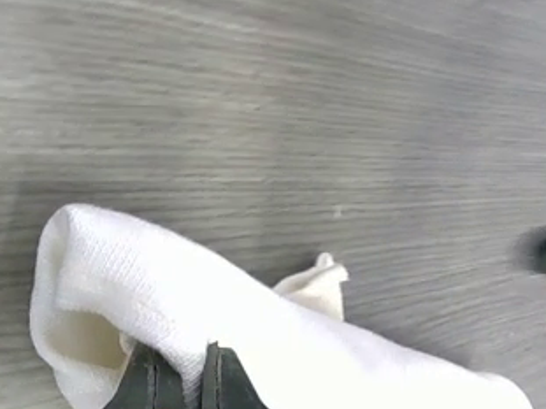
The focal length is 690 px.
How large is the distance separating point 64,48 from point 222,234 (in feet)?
0.228

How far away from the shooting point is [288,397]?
16.8 cm

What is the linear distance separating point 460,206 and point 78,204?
0.186 metres

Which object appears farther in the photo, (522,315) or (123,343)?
(522,315)

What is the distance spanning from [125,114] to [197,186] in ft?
0.100

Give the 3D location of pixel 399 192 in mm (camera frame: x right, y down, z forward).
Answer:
(45, -4, 253)

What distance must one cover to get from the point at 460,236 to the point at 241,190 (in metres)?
0.133

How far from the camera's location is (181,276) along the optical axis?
0.468ft

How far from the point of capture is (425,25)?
0.791 feet

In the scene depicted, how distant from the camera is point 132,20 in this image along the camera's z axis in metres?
0.158

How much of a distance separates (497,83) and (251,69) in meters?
0.136

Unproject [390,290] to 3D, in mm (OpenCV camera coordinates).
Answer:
(44, 33, 265)

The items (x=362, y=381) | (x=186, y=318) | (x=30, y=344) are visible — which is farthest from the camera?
(x=362, y=381)

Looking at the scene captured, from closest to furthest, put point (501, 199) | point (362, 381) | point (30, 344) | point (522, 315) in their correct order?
point (30, 344) < point (362, 381) < point (501, 199) < point (522, 315)

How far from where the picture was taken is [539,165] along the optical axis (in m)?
0.334

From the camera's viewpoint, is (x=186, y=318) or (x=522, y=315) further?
(x=522, y=315)

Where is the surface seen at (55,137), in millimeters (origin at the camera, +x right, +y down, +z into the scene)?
(-48, -15, 149)

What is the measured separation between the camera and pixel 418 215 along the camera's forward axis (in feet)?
0.873

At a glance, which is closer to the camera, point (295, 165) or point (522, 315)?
point (295, 165)

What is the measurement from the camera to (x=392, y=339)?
0.273 meters

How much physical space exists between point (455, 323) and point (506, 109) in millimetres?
94

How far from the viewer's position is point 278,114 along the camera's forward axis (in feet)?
0.653

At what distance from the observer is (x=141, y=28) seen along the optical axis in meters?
0.160
